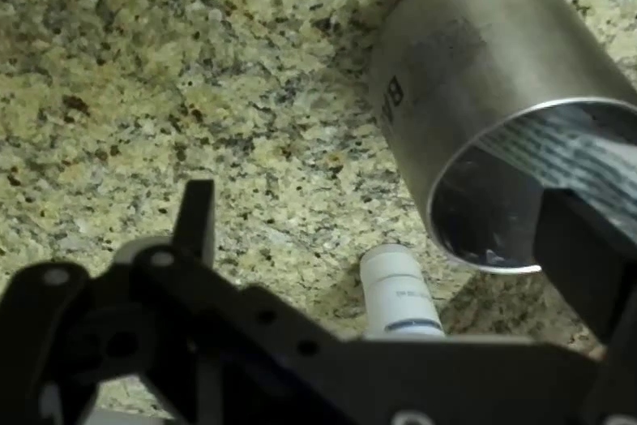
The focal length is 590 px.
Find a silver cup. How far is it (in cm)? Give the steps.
Pixel: (489, 54)
Edges: (406, 182), (595, 39)
Size in pixels = √((595 - 406)² + (182 - 39)²) = 237 px
True size ≈ 8.8 cm
Depth = focal length × true size / size in pixels = 590 × 8.8 / 237 = 21.9 cm
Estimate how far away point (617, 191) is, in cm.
18.1
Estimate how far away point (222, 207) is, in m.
0.346
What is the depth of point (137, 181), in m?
0.329
